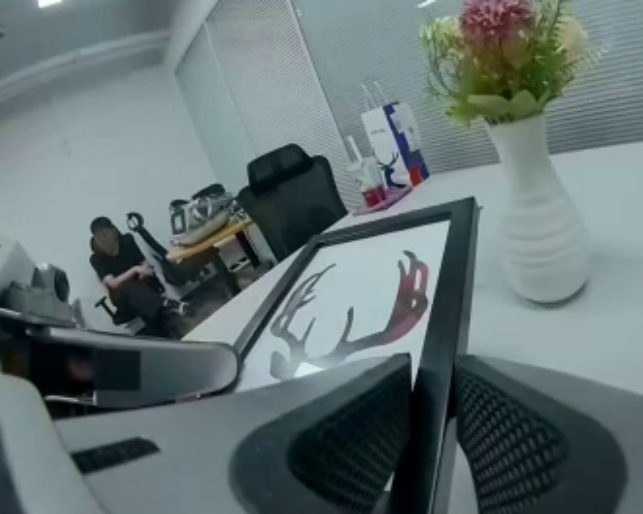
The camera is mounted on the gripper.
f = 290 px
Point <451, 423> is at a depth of ten centimetres.
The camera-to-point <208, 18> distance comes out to two hundred twenty-seven centimetres.
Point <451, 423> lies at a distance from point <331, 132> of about one hundred ninety-seven centimetres.
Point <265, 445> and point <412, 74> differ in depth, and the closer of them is point <265, 445>.
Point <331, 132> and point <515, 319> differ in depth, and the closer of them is point <515, 319>.
